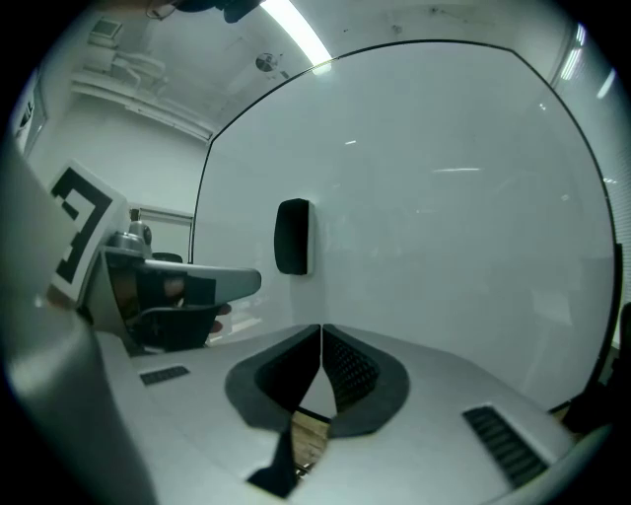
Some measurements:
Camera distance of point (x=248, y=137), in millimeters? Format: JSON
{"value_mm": 350}
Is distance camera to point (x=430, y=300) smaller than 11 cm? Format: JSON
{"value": false}
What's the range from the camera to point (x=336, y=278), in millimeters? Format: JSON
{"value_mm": 205}
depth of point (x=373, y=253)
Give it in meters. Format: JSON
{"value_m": 0.184}
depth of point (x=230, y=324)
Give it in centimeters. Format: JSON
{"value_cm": 33.3}
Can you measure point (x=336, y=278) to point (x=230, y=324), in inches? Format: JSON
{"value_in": 12.7}
